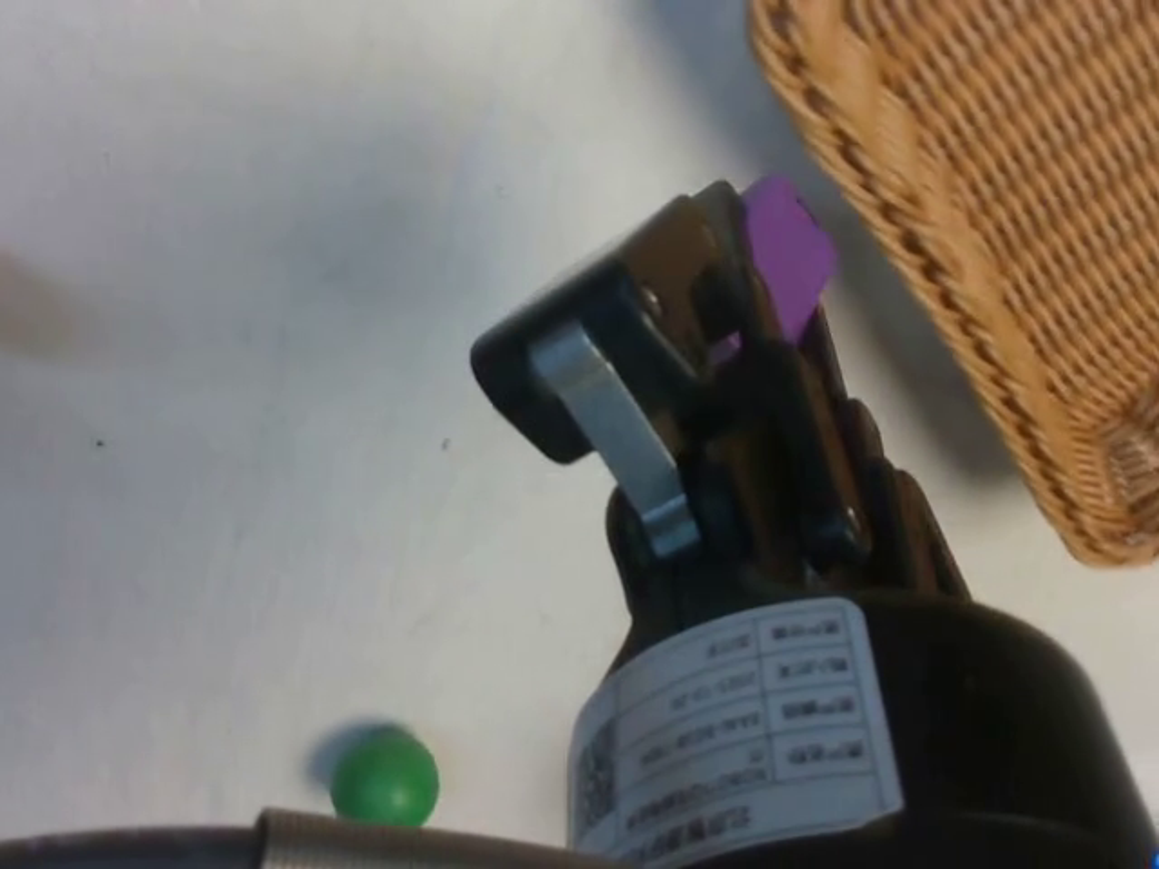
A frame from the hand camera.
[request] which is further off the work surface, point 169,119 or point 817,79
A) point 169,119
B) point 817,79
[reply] B
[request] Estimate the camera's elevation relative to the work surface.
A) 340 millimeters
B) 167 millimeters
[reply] A
